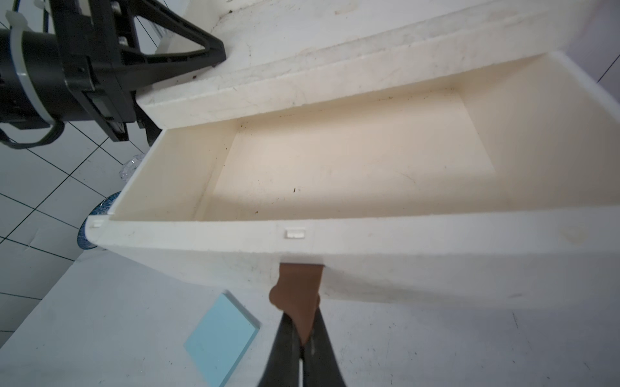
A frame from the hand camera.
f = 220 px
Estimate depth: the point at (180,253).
107 millimeters
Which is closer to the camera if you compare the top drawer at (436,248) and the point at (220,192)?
The top drawer at (436,248)
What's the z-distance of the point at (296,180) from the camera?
184 millimeters
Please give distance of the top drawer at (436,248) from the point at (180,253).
111 millimeters
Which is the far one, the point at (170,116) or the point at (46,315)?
The point at (46,315)
